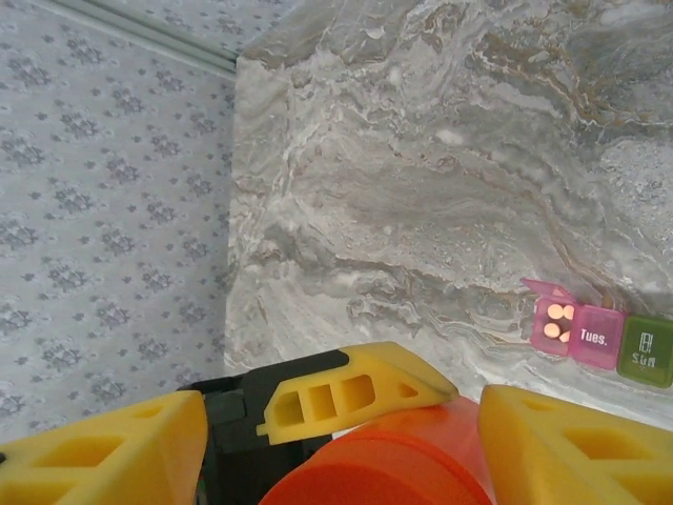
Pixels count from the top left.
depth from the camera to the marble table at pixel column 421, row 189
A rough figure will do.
42 cm
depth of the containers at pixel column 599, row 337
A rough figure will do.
27 cm
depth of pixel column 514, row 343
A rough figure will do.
34 cm
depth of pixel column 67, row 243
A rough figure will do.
61 cm
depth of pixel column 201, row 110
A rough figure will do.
76 cm
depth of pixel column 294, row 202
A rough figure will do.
58 cm
